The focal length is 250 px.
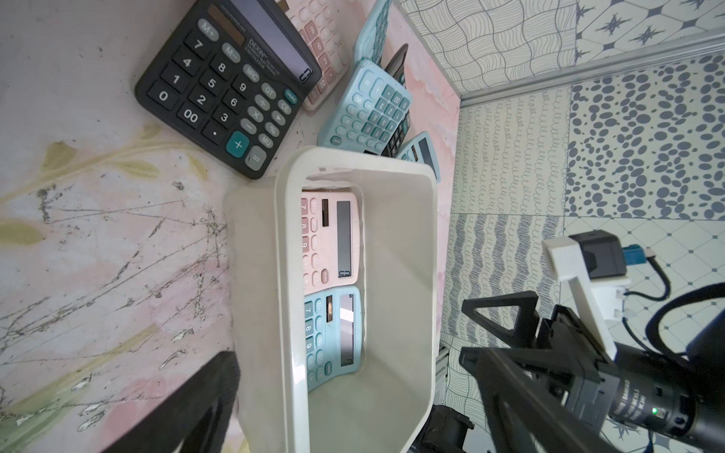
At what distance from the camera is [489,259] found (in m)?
0.738

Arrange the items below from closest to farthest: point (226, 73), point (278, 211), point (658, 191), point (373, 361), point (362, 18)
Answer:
point (278, 211) → point (226, 73) → point (373, 361) → point (362, 18) → point (658, 191)

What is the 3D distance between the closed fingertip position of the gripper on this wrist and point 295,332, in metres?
0.072

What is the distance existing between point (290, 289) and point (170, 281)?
14.9 centimetres

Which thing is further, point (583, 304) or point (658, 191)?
point (658, 191)

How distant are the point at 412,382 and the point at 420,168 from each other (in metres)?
0.258

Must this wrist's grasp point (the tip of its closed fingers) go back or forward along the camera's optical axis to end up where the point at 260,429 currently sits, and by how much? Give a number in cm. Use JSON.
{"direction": "forward", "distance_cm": 12.4}

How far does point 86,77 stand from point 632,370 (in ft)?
1.518

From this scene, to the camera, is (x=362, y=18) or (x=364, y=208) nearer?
(x=364, y=208)

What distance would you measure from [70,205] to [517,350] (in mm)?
349

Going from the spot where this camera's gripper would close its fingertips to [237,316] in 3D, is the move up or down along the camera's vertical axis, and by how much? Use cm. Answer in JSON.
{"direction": "down", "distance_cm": 3.8}

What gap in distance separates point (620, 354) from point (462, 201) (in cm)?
62.8

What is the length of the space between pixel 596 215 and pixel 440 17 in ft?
1.823

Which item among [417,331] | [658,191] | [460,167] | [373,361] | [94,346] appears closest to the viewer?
[94,346]

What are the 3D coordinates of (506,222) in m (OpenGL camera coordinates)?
(0.421, -0.005, -0.719)

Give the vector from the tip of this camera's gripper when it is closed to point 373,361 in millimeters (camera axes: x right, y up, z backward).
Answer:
(22, -140, -272)

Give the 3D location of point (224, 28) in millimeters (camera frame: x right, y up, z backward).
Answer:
(-120, 161, -228)

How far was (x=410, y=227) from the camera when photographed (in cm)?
32.3

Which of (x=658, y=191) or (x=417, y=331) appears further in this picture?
(x=658, y=191)

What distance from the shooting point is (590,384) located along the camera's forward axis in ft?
0.573

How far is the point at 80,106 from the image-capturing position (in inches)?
7.13

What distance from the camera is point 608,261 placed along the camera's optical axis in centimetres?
19.9

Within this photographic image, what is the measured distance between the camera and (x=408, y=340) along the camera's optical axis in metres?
0.331

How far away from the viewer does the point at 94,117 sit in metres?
0.187

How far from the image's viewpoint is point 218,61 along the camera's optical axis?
22.8 cm

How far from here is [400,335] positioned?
13.34 inches

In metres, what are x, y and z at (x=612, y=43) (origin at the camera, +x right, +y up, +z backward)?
(0.561, 0.365, -0.559)
